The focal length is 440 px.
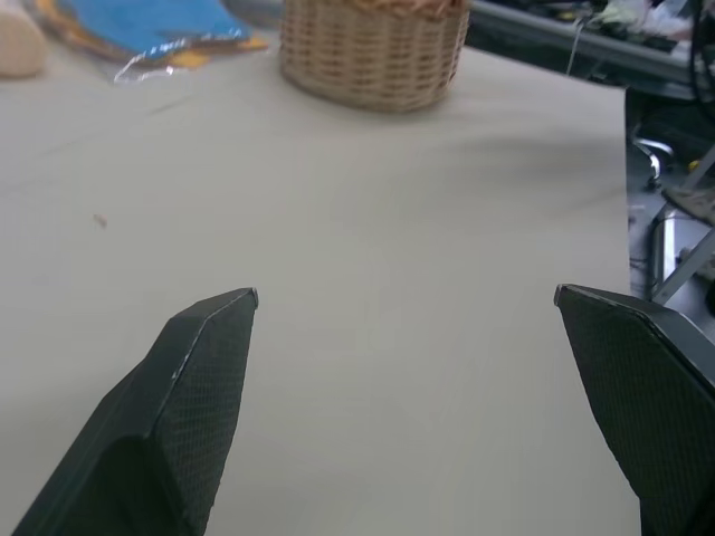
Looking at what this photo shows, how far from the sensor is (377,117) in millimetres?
395

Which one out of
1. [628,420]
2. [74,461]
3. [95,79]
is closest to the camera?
[74,461]

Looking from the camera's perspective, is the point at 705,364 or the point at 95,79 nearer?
the point at 705,364

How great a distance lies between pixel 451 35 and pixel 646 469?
422 mm

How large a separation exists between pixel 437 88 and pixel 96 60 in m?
0.32

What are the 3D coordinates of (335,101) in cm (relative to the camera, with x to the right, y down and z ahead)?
(-2.1, -15.9, 41.4)

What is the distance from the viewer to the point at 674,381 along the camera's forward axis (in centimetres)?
6.5

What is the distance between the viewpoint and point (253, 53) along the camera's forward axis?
0.48 m

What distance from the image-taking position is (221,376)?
77mm

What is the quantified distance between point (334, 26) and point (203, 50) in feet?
0.52

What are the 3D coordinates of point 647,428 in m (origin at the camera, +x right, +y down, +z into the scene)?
(0.047, 0.026, 0.071)

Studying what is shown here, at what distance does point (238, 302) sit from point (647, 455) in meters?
0.08

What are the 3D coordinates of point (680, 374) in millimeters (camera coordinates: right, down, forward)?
(47, 15, 64)

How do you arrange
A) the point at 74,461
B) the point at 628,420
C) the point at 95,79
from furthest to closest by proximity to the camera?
the point at 95,79 → the point at 628,420 → the point at 74,461

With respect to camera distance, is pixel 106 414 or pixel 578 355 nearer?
pixel 106 414

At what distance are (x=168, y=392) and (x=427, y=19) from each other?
1.322ft

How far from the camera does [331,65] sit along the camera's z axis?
0.40 metres

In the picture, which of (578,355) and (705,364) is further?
(578,355)

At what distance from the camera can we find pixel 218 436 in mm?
74

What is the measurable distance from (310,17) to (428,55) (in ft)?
0.37

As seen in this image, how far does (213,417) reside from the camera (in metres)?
0.07

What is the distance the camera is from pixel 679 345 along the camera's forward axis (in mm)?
66

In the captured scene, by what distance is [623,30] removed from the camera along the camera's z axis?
1052 millimetres
